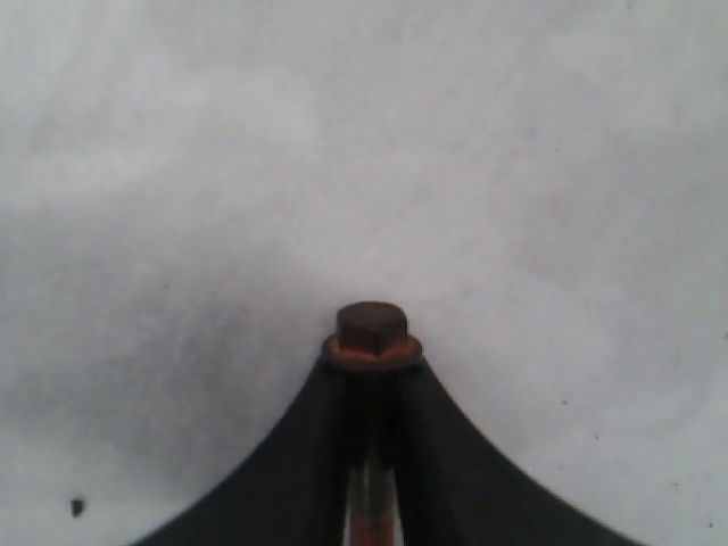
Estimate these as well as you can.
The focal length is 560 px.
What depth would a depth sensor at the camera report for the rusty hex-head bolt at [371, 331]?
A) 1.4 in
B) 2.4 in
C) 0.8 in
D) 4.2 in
D
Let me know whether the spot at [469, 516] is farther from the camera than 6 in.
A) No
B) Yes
A
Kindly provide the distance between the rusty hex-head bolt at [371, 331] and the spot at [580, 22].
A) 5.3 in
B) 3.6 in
B
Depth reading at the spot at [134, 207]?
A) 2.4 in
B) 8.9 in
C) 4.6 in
C
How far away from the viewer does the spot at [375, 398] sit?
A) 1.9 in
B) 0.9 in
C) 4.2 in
C
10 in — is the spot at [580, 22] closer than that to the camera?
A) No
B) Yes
B
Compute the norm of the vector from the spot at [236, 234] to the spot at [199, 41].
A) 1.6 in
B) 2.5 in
A
